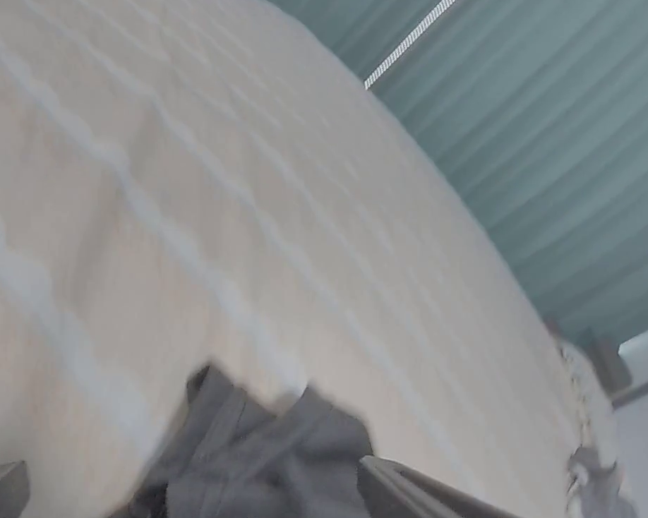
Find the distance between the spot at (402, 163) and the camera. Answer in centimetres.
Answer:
Approx. 76.4 centimetres
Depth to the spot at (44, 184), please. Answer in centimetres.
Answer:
Approx. 12.4 centimetres
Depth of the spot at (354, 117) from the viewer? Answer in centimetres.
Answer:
Approx. 68.9 centimetres
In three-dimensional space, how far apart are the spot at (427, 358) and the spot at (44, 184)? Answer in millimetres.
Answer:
Approx. 318 millimetres
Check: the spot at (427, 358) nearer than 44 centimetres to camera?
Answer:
Yes
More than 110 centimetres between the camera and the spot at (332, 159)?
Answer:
No
